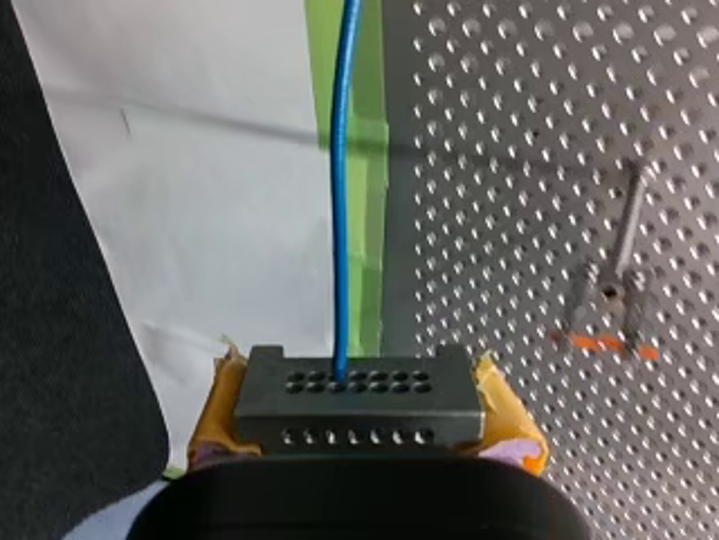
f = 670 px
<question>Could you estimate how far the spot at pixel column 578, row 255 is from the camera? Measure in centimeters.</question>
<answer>43.0</answer>
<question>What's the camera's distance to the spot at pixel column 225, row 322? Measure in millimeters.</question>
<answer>619</answer>
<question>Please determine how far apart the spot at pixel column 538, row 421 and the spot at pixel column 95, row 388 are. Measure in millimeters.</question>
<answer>465</answer>
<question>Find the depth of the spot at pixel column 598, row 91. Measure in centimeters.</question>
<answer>37.8</answer>
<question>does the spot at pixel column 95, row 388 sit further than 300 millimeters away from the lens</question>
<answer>Yes.</answer>
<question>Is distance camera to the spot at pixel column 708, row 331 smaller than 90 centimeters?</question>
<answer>Yes.</answer>
